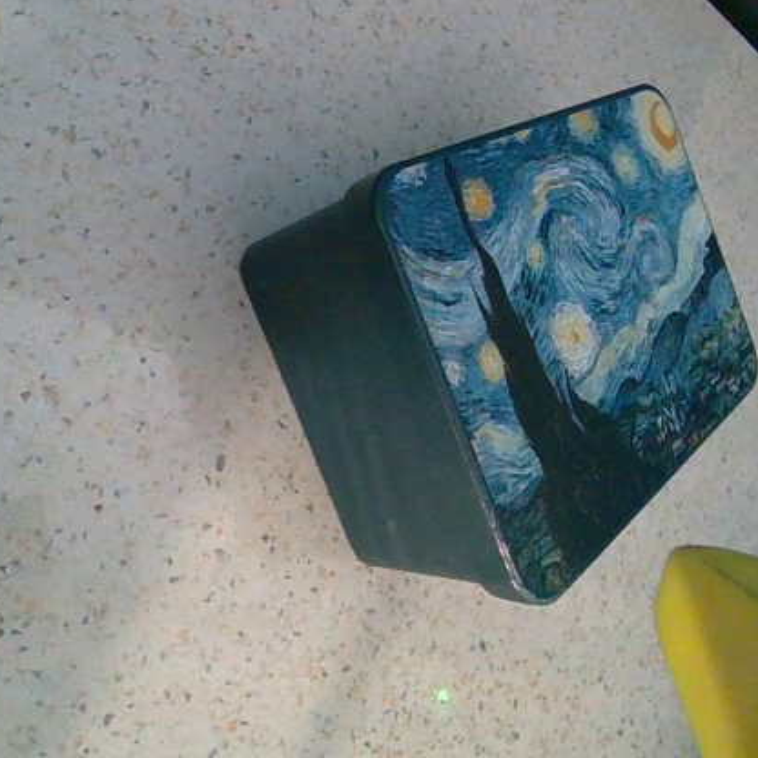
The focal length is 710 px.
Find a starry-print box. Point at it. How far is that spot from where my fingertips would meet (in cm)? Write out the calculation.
Where the fingertips would meet: pixel (304, 580), depth ≈ 9.3 cm
Starry-print box: pixel (507, 334), depth ≈ 20.3 cm
Ahead = object depth - fingertip depth = 20.3 - 9.3 = 11.0 cm
Right of the fingertips ≈ 6.0 cm
Down from the fingertips ≈ -3.0 cm
Distance = √(ahead² + right² + down²) = √(11.0² + 6.0² + (-3.0)²) = 12.9 cm
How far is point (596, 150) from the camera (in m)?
0.244
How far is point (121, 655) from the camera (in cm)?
20.1
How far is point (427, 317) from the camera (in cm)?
18.6
